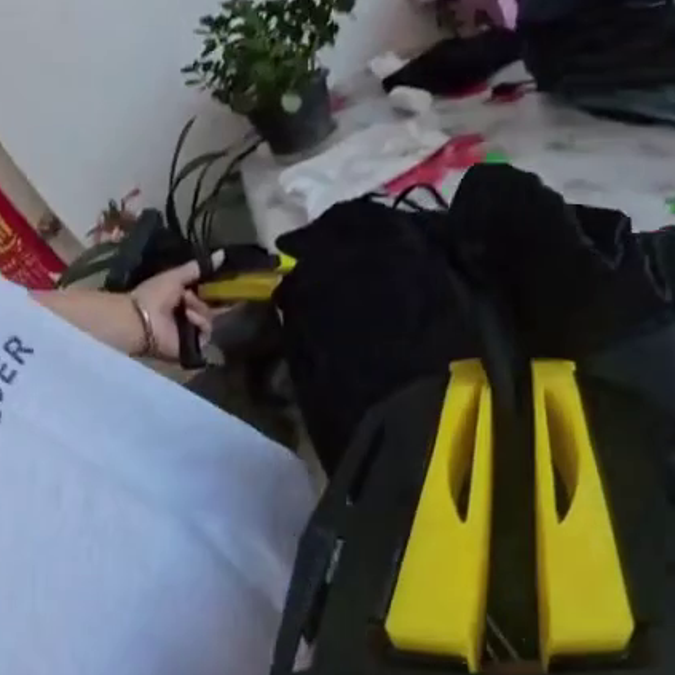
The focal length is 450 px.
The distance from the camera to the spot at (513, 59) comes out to 105.6cm.
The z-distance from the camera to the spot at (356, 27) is 135.8cm.
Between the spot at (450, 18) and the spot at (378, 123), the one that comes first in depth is the spot at (378, 123).
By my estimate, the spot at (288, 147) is 110.1cm from the camera.
